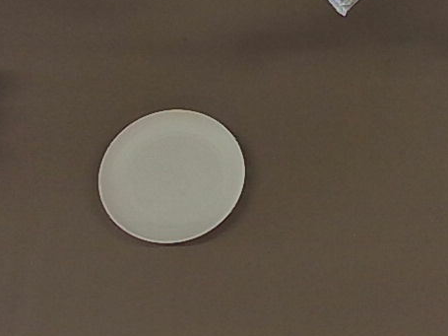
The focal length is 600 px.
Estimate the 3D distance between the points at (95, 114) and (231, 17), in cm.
31.8
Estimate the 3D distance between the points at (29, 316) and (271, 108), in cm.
48.3
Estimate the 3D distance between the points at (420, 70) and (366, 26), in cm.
13.6
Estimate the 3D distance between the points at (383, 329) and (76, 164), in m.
0.53
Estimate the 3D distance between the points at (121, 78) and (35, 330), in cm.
42.8
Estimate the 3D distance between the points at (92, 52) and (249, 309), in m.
0.54
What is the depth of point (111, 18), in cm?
115.4
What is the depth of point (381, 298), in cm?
86.0
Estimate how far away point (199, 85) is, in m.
1.07
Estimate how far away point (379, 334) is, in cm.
83.0
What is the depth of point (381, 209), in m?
0.94
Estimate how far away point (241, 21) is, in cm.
115.7
